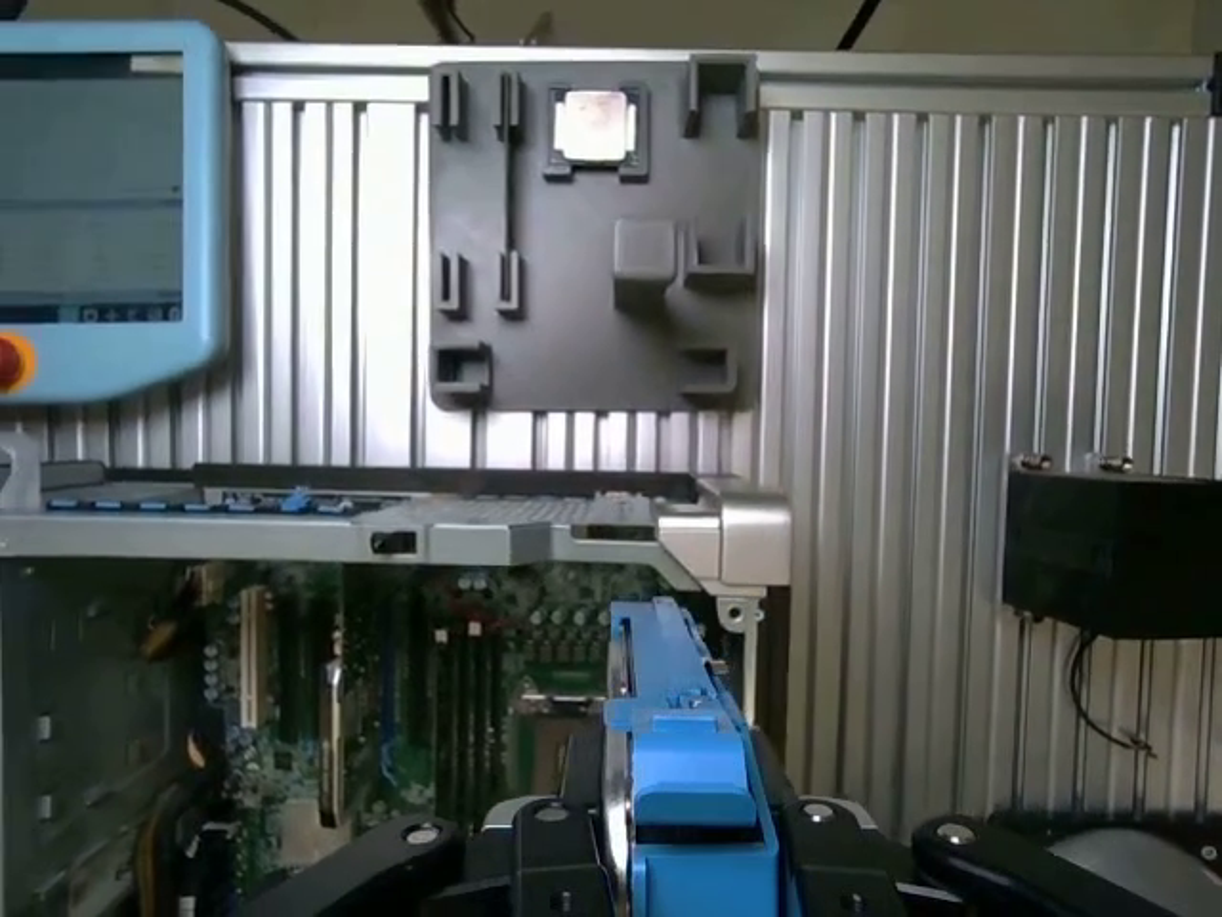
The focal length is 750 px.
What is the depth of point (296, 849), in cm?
47.4
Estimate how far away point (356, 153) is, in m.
0.479
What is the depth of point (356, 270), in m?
0.479
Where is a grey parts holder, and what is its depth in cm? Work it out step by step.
Position in the image: (596, 186)
Opposite edges: (595, 63), (595, 409)
Size in the image = 409 − 63 = 346 px
Real size ≈ 21.6 cm
Distance from the camera = focal length × real size / size in the image = 750 × 21.6 / 346 = 46.8 cm
